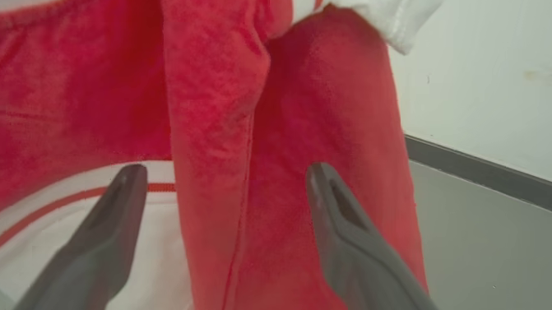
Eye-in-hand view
Query: need distance pixel column 445, row 236 to pixel column 547, row 169
Give it in millimetres.
Result: It comes to 163 millimeters.
Query: What depth would a depth sensor at the camera report for pixel column 512, row 67 (millimetres)?
Result: Roughly 524 millimeters from the viewpoint.
Query: In this photo, does pixel column 543, row 44 lie less than 300 millimeters from the point the shot was taken from?
Result: no
Query: Kindly provide the distance between pixel column 509, row 214 and pixel column 493, row 250. Give it in millimetres.
Result: 72 millimeters
